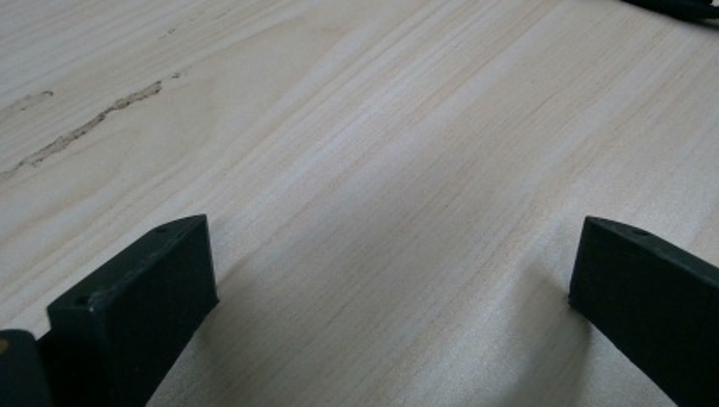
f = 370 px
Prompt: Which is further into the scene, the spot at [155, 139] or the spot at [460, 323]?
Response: The spot at [155, 139].

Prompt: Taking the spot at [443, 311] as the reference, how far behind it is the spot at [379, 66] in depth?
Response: 4.0 cm.

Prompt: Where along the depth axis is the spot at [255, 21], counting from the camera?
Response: 14.7 cm.

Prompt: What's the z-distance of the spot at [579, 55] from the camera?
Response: 13.9 cm.

